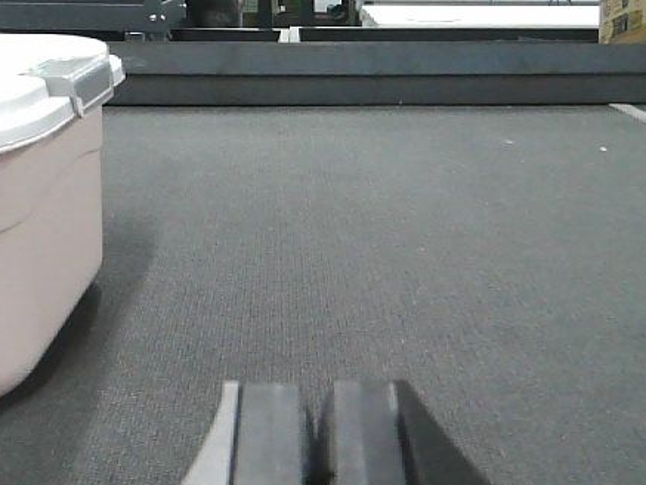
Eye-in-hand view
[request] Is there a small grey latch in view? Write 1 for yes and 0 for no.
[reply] 1
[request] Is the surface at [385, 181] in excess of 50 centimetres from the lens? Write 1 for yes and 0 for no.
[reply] 1
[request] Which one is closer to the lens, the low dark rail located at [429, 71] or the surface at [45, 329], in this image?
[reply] the surface at [45, 329]
